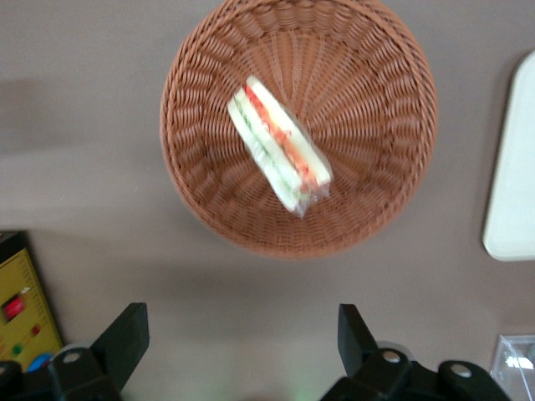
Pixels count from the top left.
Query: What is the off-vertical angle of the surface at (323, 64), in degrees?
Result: 87
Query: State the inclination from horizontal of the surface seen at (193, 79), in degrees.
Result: 60
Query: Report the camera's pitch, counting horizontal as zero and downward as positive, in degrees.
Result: 69
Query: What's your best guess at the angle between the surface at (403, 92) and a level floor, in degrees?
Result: 64
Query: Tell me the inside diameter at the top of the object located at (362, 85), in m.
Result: 0.276
